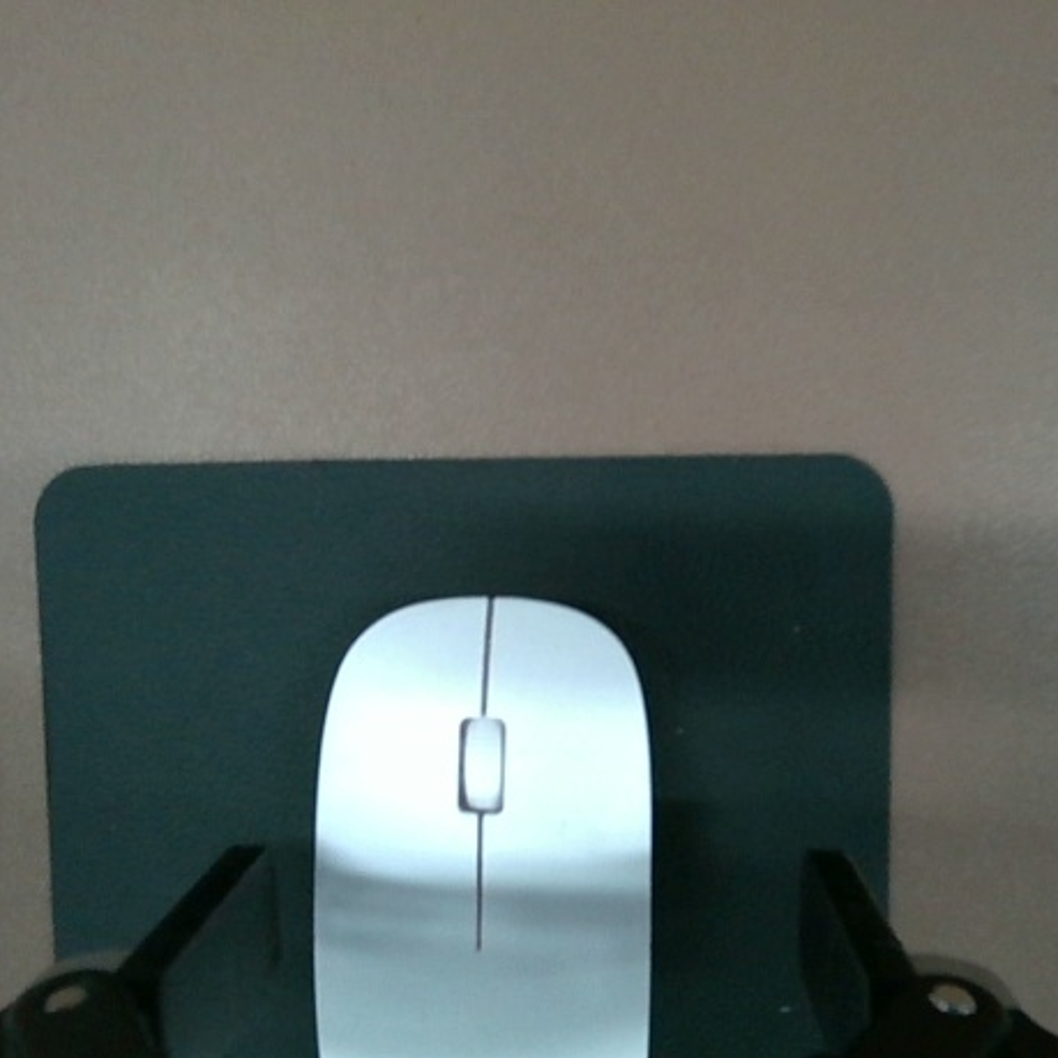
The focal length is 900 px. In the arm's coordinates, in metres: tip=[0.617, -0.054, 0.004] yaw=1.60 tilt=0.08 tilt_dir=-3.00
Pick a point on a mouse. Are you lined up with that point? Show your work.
Mouse: pixel (482, 771)
Where the gripper would land: (539, 900)
Error right in the image ≈ -0.008 m
Error up in the image ≈ 0.027 m
Image right, in the arm's axes = (cos(yaw), sin(yaw)) = (cos(1.60), sin(1.60)) = (-0.029, 1.000)
Image up, in the arm's axes = (-sin(yaw), cos(yaw)) = (-1.000, -0.029)
Move = error right × image right + error up × image up = -0.008 × (-0.029, 1.000) + 0.027 × (-1.000, -0.029) = (-0.027, -0.009) m
Target = tip + move = (0.617, -0.054) + (-0.027, -0.009) = (0.590, -0.063) m
Distance to move = √((-0.027)² + (-0.009)²) = 0.028 m
Lined up (within 0.02 m)? 0.028 ≥ 0.02, so no
